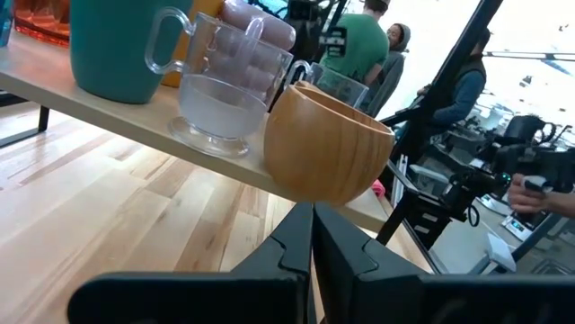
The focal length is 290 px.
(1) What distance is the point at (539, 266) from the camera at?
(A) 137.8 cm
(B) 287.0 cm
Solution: A
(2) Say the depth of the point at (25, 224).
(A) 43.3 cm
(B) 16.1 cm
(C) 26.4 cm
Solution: C
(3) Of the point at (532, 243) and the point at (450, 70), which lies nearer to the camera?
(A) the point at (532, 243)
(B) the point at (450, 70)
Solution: B
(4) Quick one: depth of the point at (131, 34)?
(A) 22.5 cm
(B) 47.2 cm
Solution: A
